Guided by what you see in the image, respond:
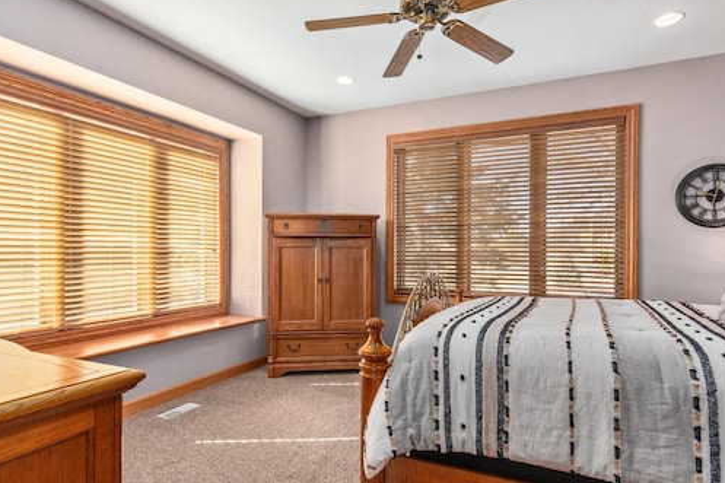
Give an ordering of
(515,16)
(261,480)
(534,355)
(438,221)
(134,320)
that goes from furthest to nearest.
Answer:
1. (438,221)
2. (134,320)
3. (515,16)
4. (261,480)
5. (534,355)

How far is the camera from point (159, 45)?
9.79ft

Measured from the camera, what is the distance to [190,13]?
102 inches

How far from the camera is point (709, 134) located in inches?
117

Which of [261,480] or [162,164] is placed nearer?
[261,480]

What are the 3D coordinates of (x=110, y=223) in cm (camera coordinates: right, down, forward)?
(-180, -12, 308)

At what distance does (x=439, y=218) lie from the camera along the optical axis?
12.9 ft

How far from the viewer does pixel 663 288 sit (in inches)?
122

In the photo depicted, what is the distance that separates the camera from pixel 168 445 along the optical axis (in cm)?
238

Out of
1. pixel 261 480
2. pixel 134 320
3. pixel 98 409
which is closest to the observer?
pixel 98 409

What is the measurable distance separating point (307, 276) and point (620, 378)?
109 inches

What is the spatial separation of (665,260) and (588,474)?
101 inches

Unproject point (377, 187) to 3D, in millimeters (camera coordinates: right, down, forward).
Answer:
(157, -543, 4203)

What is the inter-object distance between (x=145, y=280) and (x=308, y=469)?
2.05 metres

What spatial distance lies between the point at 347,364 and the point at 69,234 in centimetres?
228

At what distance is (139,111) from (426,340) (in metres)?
2.91

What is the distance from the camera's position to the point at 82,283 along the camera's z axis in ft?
9.54

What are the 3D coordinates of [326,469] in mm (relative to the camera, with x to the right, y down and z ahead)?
(-179, 1148, 2095)

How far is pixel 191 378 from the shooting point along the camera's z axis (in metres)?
3.31

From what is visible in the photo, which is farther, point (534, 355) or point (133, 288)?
point (133, 288)

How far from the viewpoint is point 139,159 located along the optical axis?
10.8 feet

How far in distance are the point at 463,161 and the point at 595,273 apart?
149 cm

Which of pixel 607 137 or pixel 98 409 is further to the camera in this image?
pixel 607 137
